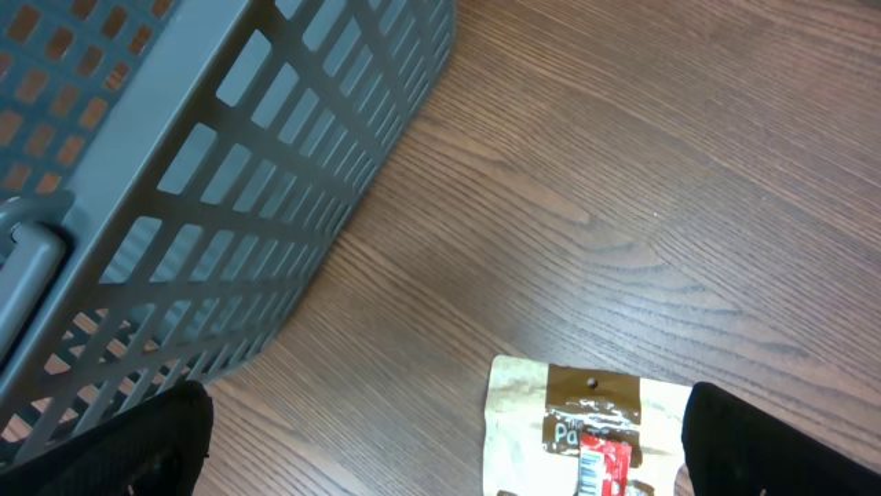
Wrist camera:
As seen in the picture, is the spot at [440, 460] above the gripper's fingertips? No.
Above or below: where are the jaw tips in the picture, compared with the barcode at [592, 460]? The jaw tips appear above the barcode at [592, 460] in the picture.
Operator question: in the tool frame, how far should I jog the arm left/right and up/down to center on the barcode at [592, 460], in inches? Go 4.2 inches to the right and 7.8 inches down.
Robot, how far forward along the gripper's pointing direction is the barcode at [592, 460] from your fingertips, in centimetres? 14.5 centimetres.
